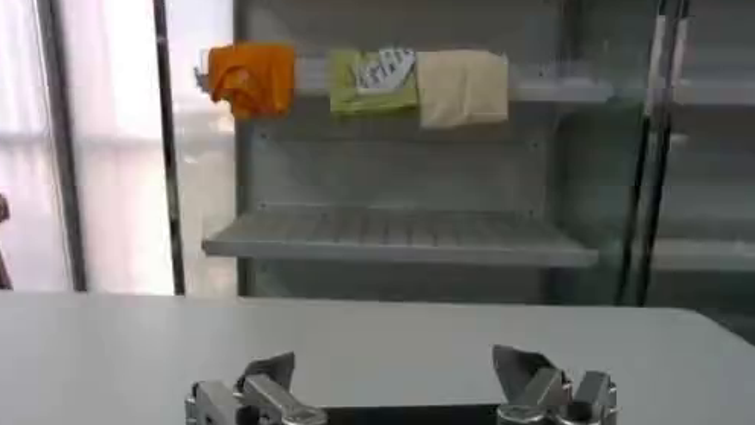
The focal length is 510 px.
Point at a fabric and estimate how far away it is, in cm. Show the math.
Location: (461, 76)
Endpoints: (419, 89), (507, 89)
Apparent size = 507 - 419 = 88 px
Physical size ≈ 18.6 cm
Depth = focal length · physical size / apparent size = 510 · 18.6 / 88 = 107.8 cm
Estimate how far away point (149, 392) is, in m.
0.399
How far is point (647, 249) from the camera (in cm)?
103.2
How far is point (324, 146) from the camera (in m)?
1.460
